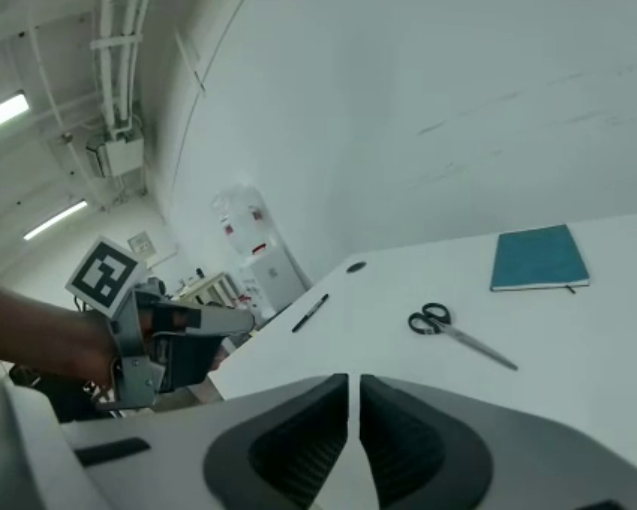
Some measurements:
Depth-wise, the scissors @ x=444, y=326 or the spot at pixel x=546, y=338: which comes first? The spot at pixel x=546, y=338
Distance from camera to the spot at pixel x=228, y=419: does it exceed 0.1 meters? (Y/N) N
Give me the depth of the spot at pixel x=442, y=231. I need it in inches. 29.6 inches
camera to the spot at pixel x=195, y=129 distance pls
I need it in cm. 174.3 centimeters
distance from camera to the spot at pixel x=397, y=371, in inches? 10.5 inches
